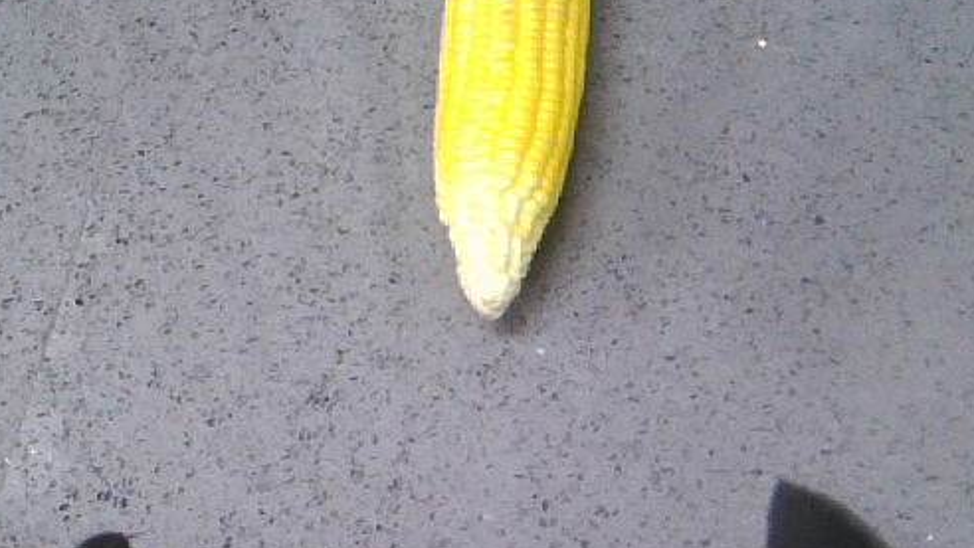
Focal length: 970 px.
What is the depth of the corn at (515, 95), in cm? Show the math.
Physical size ≈ 4.3 cm
Edges: (438, 90), (578, 100)
Size in the image = sqrt((578 - 438)^2 + (100 - 90)^2) = 140 px
Depth = focal length * physical size / size in the image = 970 * 4.3 / 140 = 29.8 cm
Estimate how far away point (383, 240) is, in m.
0.314
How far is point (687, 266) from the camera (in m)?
0.307
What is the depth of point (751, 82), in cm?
34.8
